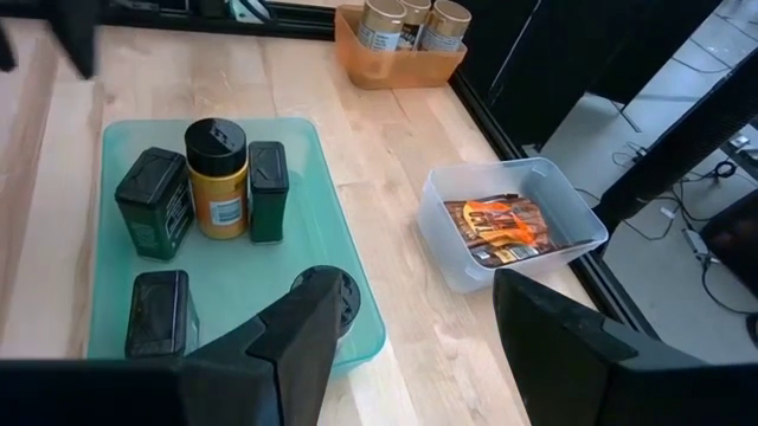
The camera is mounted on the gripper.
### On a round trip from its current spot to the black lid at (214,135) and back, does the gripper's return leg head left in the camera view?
no

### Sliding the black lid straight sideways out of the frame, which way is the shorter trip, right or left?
left

